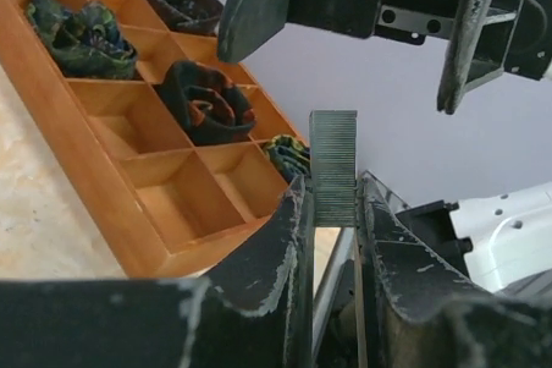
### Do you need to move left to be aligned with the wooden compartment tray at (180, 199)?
yes

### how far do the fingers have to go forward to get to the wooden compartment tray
about 16.9cm

